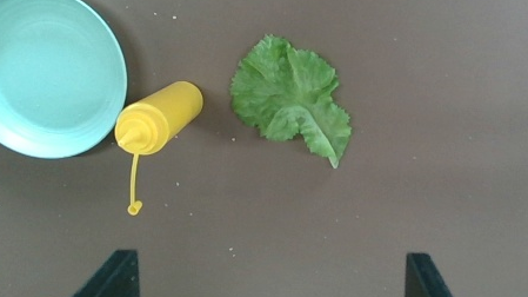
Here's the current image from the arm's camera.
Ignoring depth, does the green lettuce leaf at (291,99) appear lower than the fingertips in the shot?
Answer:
No
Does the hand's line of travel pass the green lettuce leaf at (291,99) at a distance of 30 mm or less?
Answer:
Yes
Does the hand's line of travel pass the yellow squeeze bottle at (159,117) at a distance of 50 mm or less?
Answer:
No
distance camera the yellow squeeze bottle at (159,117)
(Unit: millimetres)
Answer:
404
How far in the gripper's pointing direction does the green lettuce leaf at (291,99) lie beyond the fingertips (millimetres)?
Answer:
370
